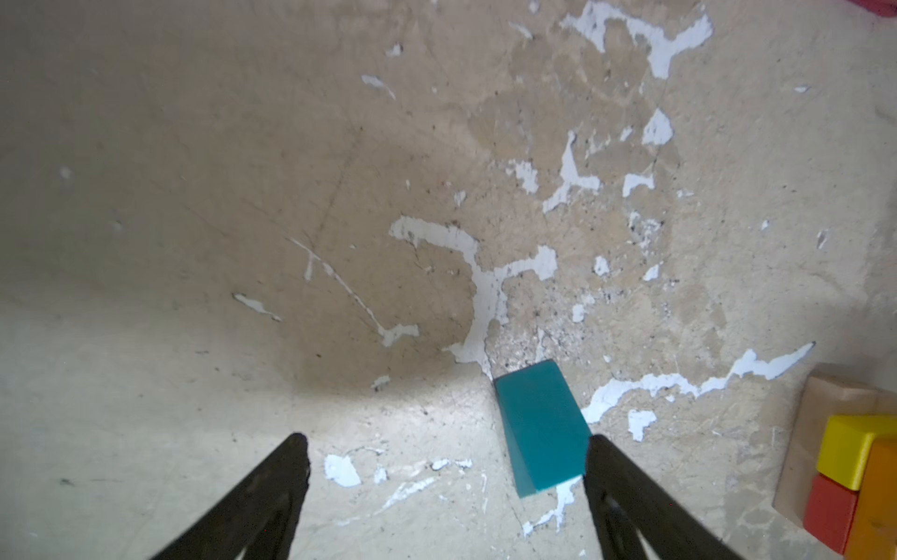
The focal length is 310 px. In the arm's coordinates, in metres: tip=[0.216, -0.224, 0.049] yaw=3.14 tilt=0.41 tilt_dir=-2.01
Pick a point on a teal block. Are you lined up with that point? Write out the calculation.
Teal block: pixel (541, 426)
Where the gripper would land: (426, 395)
Gap right in the image ≈ 0.044 m
Gap up in the image ≈ -0.008 m
Image right, in the arm's axes = (cos(yaw), sin(yaw)) = (cos(3.14), sin(3.14)) = (-1.000, 0.002)
Image up, in the arm's axes = (-sin(yaw), cos(yaw)) = (-0.002, -1.000)
Move = gap right × image right + gap up × image up = 0.044 × (-1.000, 0.002) + (-0.008) × (-0.002, -1.000) = (-0.044, 0.008) m
Goal = tip + move = (0.216, -0.224) + (-0.044, 0.008) = (0.172, -0.216) m
Distance to move = √((-0.044)² + 0.008²) = 0.045 m
Lined up (within 0.02 m)? 0.045 ≥ 0.02, so no
